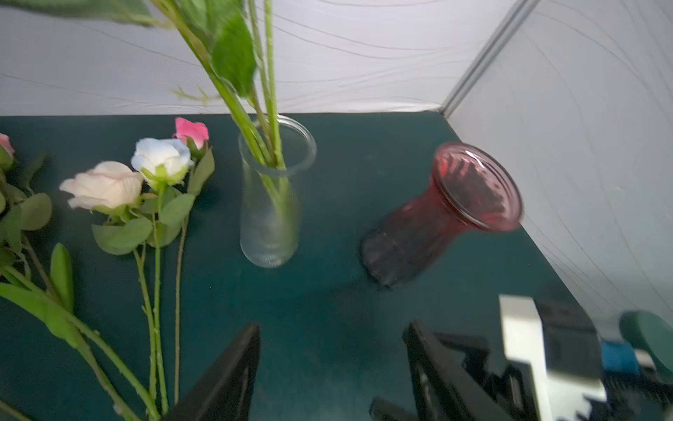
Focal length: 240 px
Q: Which way should I jog the tool to line it up with the vase at pixel (491, 198), left or right?
A: Right.
Q: The vase at pixel (491, 198): how far in front of the fingers, along the direction the hand points?
A: 158 mm.
